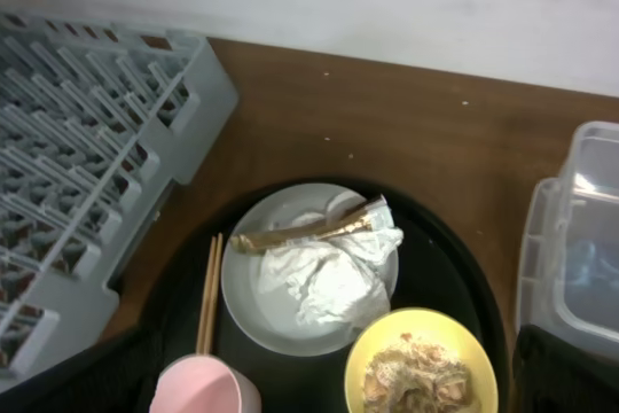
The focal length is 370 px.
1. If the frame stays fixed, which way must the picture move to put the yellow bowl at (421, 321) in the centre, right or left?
Left.
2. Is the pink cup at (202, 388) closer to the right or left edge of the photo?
Left.
